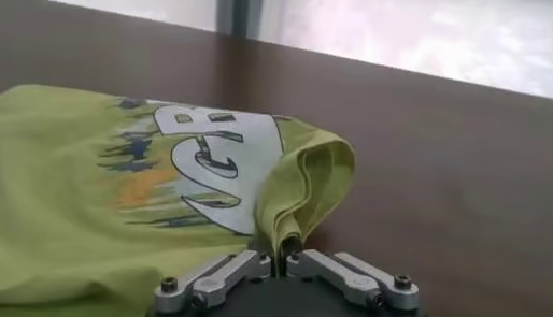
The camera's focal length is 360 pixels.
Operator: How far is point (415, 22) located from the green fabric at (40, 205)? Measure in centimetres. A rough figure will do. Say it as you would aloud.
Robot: seventy-one centimetres
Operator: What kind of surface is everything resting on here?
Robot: It is a smooth, dark brown surface that looks like a tabletop.
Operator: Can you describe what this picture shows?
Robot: A gripper with metal linkages is pinching the edge of a yellow-green cloth with a printed design, which lies on a brown surface.
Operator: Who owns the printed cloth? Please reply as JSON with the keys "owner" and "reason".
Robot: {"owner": null, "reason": "The photo does not show who the cloth belongs to, so I can't tell."}
